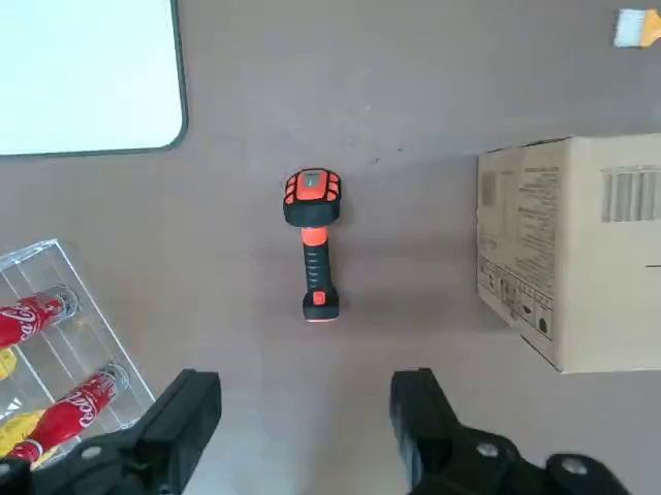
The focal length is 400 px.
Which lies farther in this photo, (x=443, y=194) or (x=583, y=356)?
(x=443, y=194)

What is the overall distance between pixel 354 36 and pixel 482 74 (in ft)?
0.574

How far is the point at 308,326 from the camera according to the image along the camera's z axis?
0.594 metres

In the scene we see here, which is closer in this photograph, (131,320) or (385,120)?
(385,120)

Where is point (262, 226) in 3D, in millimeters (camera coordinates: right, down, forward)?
(-100, -36, 568)

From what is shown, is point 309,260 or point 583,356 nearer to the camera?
point 583,356

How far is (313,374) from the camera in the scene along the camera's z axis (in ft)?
1.996

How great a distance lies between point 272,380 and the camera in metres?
0.613

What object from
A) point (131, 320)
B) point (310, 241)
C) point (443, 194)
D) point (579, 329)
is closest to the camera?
point (579, 329)

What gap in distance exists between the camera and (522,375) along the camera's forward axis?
1.961 ft

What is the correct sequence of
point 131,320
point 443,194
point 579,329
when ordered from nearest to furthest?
point 579,329 < point 443,194 < point 131,320

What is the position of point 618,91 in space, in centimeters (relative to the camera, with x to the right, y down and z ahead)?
(37.2, -21.0, 51.8)

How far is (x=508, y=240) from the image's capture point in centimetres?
44.4

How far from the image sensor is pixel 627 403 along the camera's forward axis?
601 mm

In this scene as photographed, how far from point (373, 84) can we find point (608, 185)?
1.042 feet

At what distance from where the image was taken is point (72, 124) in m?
0.551

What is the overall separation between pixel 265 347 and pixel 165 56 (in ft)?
1.411

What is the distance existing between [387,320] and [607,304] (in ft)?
0.988

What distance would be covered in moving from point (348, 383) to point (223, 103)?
443 millimetres

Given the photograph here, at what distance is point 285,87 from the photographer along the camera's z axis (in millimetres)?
532

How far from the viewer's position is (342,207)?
559 mm

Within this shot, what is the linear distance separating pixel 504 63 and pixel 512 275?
0.933 feet

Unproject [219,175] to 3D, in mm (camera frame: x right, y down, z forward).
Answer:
(-159, -106, 557)
